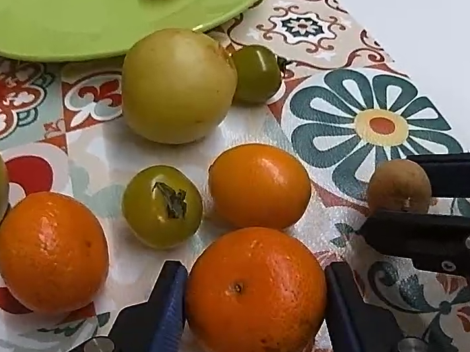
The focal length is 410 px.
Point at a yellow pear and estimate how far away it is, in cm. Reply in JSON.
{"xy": [179, 86], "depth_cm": 14.8}
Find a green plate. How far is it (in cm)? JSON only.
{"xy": [101, 18], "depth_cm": 22.8}
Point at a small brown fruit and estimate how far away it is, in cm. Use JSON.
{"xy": [399, 186], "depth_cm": 14.0}
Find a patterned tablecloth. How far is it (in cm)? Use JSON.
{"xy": [392, 117], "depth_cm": 20.2}
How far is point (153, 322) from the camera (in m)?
0.087
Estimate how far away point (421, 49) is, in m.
0.247
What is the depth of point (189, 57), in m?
0.150
